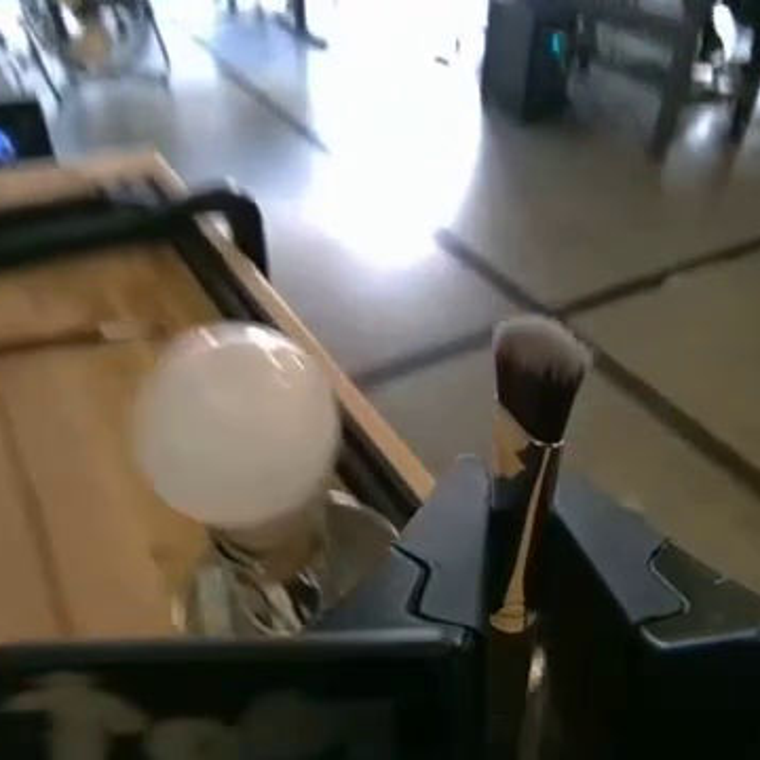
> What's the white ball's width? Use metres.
0.058 m
